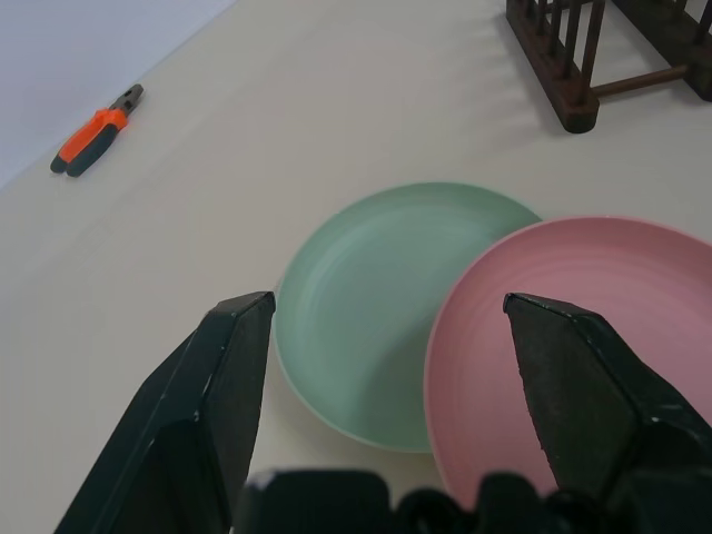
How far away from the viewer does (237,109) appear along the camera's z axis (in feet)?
1.448

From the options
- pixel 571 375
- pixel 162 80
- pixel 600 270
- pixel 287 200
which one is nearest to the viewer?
pixel 571 375

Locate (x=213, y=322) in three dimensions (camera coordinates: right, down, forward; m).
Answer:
(-0.025, 0.009, 0.076)

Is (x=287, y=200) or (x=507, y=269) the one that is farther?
(x=287, y=200)

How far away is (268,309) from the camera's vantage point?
98 mm

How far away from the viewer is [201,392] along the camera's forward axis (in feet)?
0.206

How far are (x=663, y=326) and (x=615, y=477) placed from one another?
19.6 centimetres

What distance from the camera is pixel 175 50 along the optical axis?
1.830 ft

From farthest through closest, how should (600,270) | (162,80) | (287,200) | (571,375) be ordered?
(162,80) > (287,200) > (600,270) > (571,375)

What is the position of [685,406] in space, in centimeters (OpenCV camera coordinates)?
(4.7, 2.0, 6.2)

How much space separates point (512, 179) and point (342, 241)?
0.125 metres

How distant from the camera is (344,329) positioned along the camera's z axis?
27.0 cm

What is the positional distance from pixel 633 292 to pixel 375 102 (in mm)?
260

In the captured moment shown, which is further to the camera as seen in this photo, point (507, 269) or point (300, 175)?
point (300, 175)

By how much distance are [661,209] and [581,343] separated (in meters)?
0.244

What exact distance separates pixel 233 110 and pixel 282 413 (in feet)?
1.055

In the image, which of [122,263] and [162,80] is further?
[162,80]

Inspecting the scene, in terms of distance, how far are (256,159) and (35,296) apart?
22.0 cm

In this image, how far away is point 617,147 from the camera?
0.974ft

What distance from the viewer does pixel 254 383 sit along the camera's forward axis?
85mm

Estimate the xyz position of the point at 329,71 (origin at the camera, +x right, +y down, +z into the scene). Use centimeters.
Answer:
(-2.6, -19.8, 43.7)

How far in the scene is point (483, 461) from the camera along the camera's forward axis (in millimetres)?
198

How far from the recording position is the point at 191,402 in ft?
0.202
